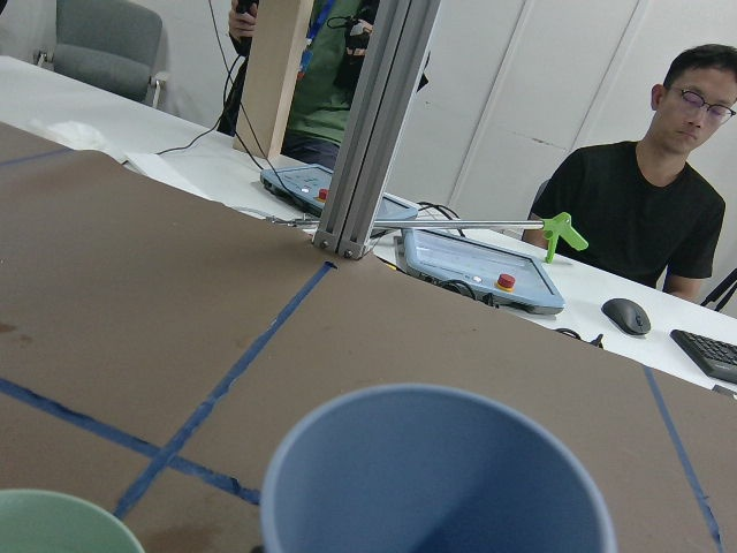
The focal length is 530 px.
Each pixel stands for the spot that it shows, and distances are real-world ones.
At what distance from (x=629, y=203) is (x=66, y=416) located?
1.442 metres

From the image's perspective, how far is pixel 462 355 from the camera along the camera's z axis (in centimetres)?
54.8

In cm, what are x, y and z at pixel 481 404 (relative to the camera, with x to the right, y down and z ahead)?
(4.3, 5.0, 20.3)

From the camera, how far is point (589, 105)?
7.600 feet

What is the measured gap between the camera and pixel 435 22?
55.2 cm

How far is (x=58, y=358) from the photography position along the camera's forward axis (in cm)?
37.5

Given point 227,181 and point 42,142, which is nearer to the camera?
point 42,142

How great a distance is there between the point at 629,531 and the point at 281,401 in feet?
0.903

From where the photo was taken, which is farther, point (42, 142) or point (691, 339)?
point (691, 339)

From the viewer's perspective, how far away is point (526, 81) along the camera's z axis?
2.329 meters

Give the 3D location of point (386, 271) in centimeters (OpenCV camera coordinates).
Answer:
(2.1, -0.4, 67.3)

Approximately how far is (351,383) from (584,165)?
1.241 metres

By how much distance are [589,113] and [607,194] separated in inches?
41.68

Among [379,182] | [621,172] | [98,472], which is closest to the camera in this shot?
[98,472]

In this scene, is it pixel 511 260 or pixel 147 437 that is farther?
pixel 511 260

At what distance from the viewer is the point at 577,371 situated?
0.589m

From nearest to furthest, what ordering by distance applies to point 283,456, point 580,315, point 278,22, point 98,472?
1. point 283,456
2. point 98,472
3. point 580,315
4. point 278,22

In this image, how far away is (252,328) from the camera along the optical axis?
0.479 meters

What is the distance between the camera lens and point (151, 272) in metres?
0.512

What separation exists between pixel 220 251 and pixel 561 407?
39.1 cm

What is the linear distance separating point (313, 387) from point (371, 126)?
31.0 centimetres

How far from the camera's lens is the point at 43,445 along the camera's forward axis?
0.310 meters

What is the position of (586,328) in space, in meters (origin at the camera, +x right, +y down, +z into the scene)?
(0.393, 0.098, 0.967)
